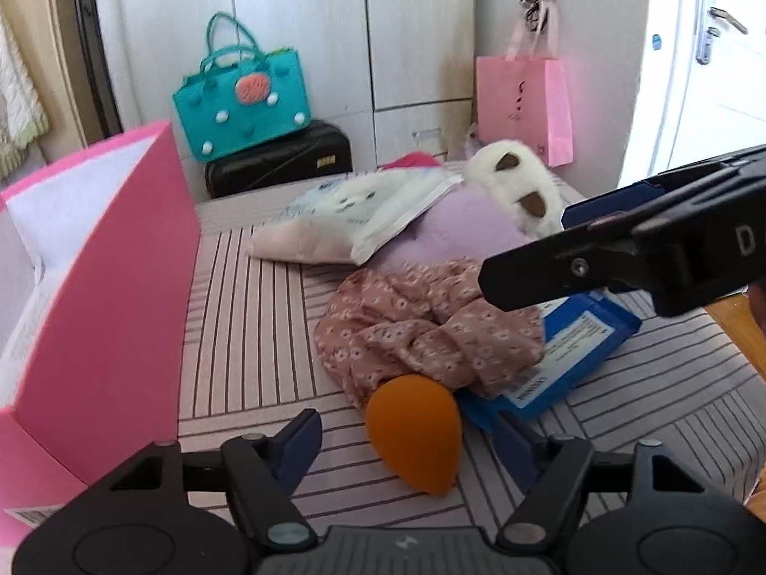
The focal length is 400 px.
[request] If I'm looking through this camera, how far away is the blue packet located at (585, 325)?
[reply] 22.0 cm.
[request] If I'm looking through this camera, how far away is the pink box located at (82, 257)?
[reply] 11.7 cm.
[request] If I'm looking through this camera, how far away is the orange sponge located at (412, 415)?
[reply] 15.7 cm.
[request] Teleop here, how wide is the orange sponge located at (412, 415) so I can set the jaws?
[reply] 4.0 cm.
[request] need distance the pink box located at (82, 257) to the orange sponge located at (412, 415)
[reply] 14.7 cm.
